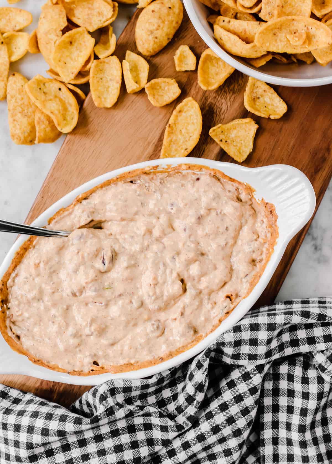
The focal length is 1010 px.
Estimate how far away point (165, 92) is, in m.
0.681
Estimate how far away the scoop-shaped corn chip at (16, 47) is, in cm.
70.0
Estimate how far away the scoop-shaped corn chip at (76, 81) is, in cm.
69.3
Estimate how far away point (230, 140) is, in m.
0.677
